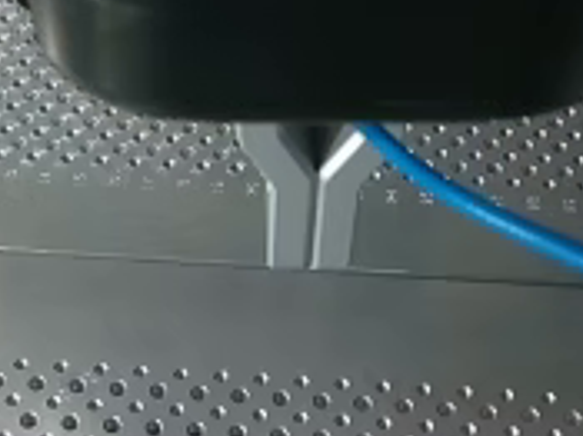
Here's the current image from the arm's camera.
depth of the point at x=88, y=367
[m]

roughly 0.496 metres

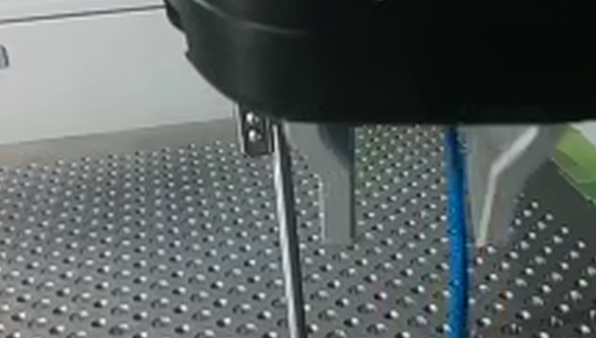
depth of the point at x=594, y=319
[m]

roughly 0.387 metres

